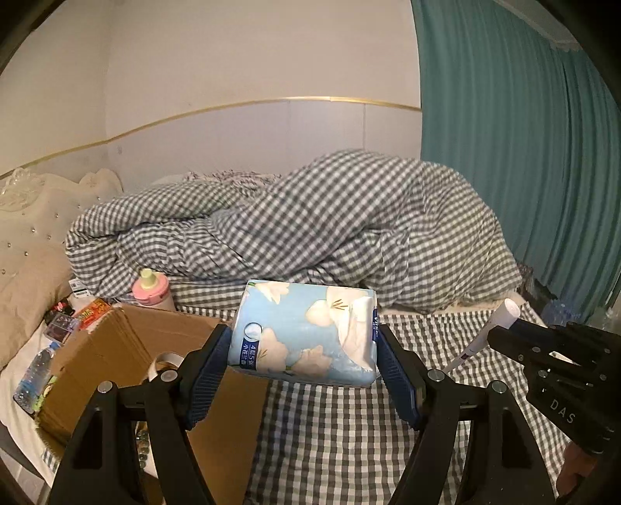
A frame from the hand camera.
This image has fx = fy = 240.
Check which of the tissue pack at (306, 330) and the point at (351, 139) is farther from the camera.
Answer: The point at (351, 139).
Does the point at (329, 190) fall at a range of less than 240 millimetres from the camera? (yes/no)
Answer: No.
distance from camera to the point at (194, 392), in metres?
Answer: About 0.068 metres.
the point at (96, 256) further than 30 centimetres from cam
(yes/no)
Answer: Yes.
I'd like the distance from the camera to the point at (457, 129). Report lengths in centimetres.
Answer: About 103.7 centimetres.
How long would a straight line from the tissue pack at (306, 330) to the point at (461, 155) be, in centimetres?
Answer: About 157.3 centimetres.
